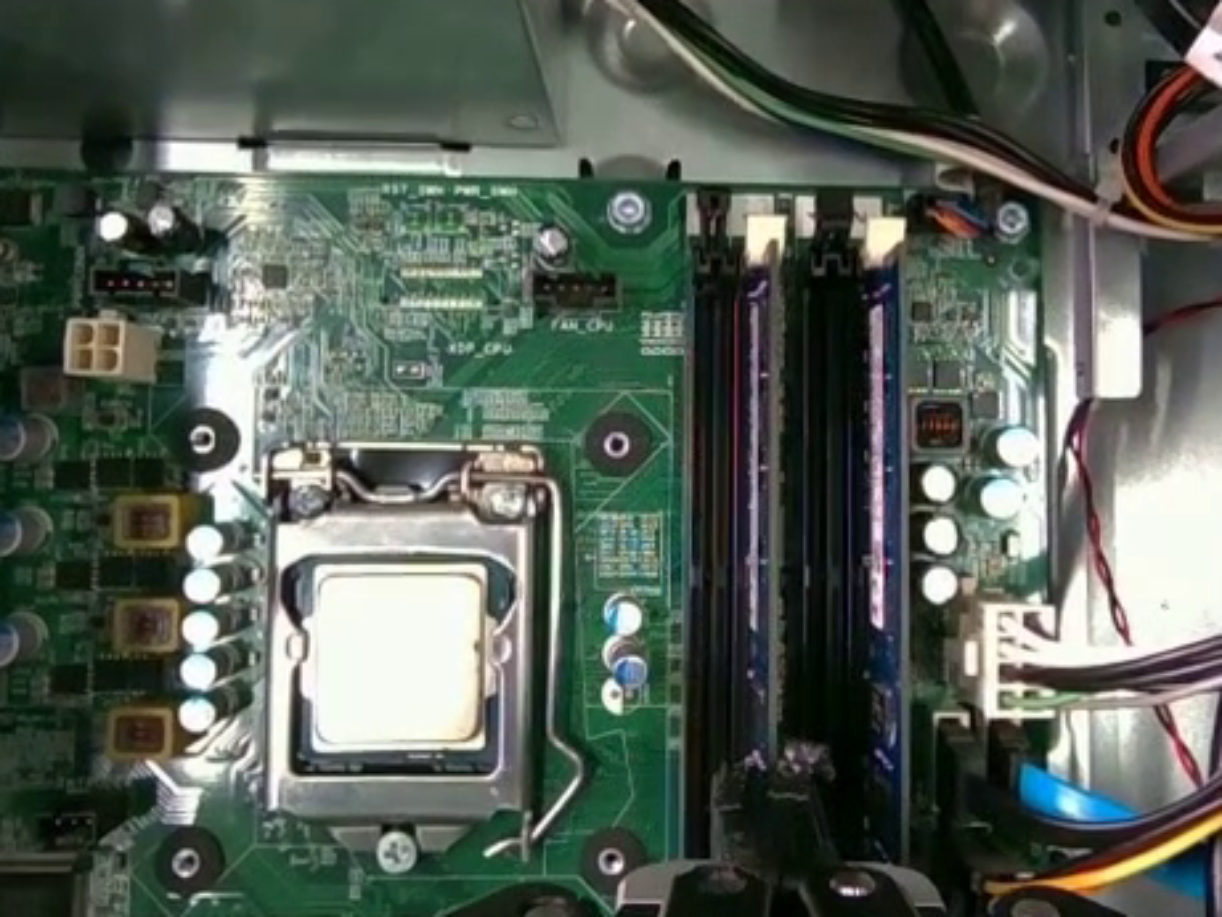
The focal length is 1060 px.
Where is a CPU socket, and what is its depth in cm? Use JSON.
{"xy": [396, 653], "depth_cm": 18.4}
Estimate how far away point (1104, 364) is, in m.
0.205
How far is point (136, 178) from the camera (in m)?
0.193
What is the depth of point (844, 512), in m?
0.188
